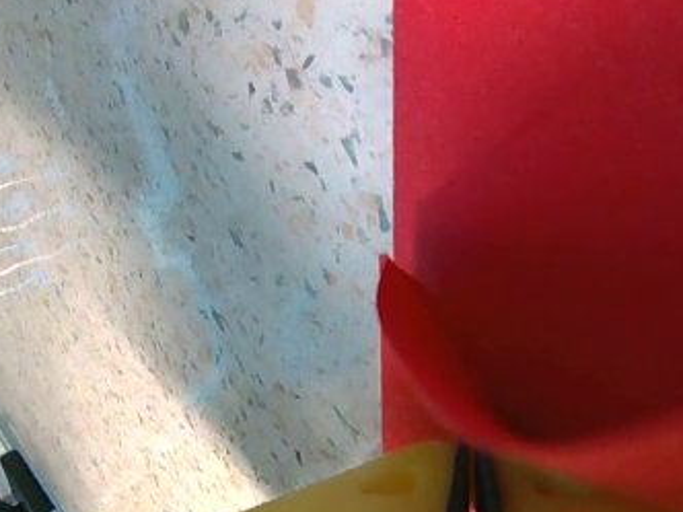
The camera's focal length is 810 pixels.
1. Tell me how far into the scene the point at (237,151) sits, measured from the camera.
Around 4.8 inches.
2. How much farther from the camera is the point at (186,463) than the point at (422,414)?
Around 4.7 inches.
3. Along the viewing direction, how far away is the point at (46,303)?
Around 11.5 inches.
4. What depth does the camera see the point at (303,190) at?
Around 4.3 inches.
